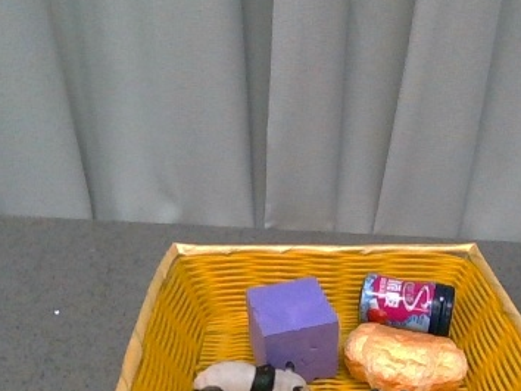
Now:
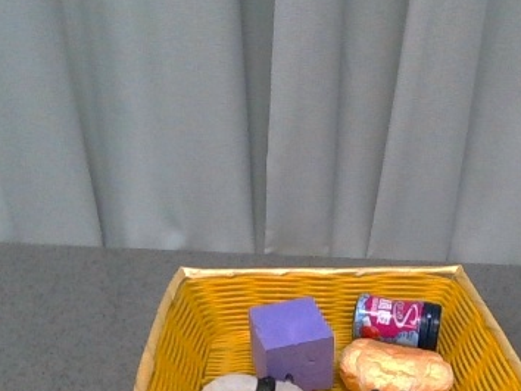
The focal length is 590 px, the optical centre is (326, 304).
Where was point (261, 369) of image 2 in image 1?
[259, 356]
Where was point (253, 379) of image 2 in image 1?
[251, 368]
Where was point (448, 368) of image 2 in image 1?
[461, 355]
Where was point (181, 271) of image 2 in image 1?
[174, 247]
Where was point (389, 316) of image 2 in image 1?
[398, 299]
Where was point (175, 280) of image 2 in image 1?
[167, 257]
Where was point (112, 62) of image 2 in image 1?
[99, 18]
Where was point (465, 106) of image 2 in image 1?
[483, 70]
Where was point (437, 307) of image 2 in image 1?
[450, 289]
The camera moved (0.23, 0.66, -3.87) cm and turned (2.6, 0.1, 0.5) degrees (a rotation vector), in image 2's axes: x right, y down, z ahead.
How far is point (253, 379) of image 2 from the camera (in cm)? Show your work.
Same point in image 1: (251, 368)
Lens distortion: small
Without the rotation = (251, 368) rotated by (-2.6, -0.1, -0.5) degrees = (250, 396)
Disparity in y = 396 - 379 = 17 px
Pixels from centre = 396 - 304 = 92 px
Depth = (focal length * move down - pixels from centre * move ahead) / disparity = (590 * 0.66 - 92 * (-3.87)) / 17 = (389.4 - (-356.04)) / 17 = 745.44 / 17 = 43.8 cm
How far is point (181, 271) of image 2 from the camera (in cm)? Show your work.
Same point in image 1: (174, 247)
Lens distortion: small
Without the rotation = (174, 247) rotated by (-2.6, -0.1, -0.5) degrees = (173, 275)
Disparity in x = 173 - 181 = -8 px, too small to triangulate
Estimated depth ≈ 55.8 cm
